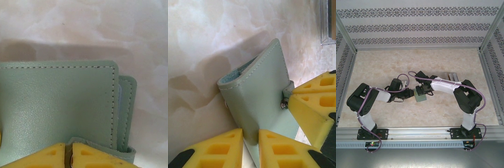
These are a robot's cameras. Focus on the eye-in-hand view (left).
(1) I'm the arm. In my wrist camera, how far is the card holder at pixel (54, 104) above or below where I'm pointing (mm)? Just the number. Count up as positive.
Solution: 20
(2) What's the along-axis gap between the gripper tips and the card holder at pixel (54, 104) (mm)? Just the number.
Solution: 14
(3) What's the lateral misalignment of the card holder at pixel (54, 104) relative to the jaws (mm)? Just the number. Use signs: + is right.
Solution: -8
